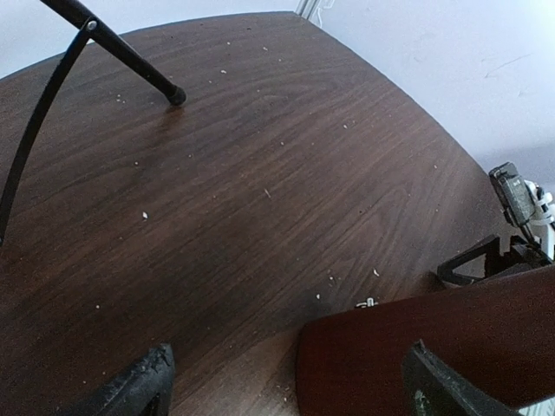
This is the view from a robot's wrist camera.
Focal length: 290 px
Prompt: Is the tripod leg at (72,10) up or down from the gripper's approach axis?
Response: up

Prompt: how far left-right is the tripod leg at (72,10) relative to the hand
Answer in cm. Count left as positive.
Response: 12

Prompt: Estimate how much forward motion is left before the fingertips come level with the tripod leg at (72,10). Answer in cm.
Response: 8

